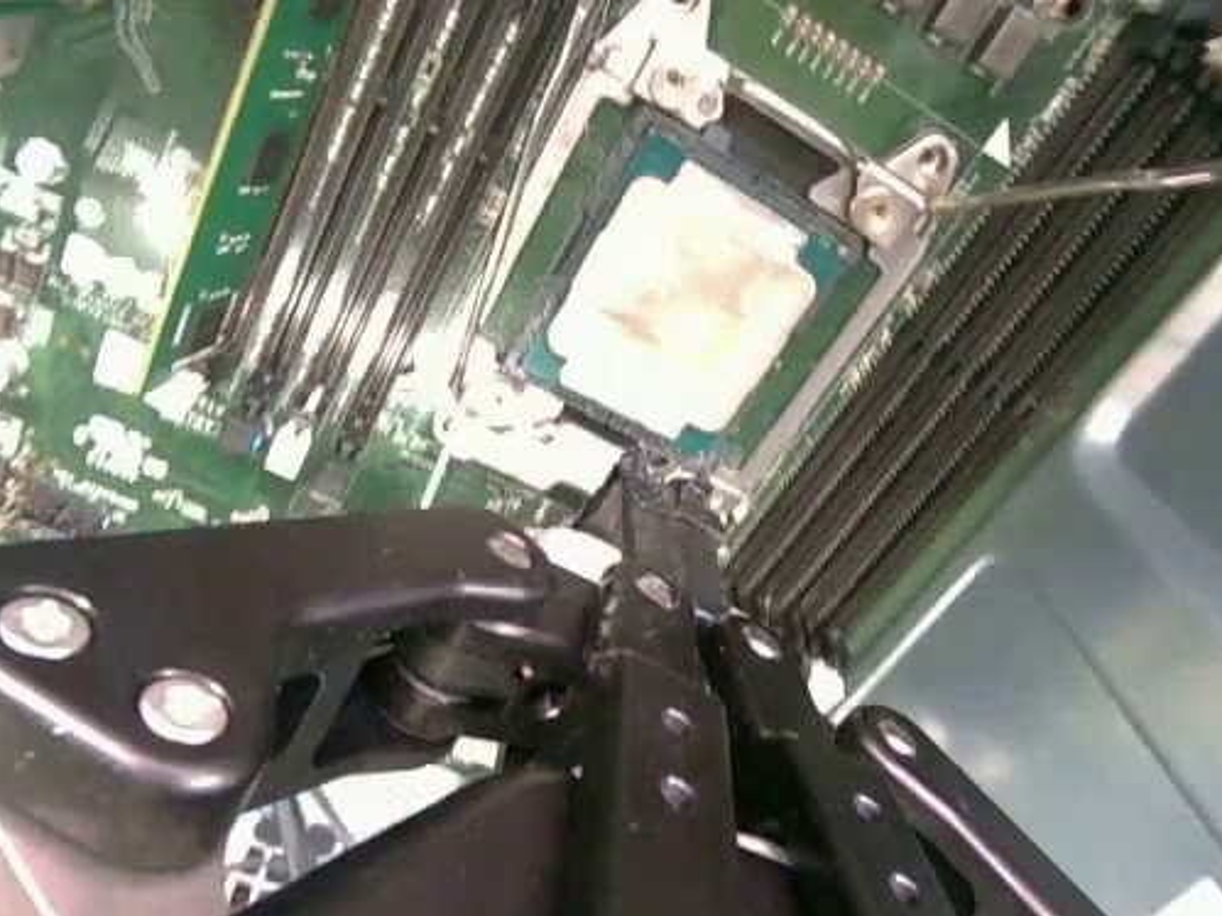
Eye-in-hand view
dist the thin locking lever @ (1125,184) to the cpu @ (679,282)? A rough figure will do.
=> about 8 centimeters
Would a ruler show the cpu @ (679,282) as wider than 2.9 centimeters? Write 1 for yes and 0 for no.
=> 1
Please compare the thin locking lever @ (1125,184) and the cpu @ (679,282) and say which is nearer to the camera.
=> the thin locking lever
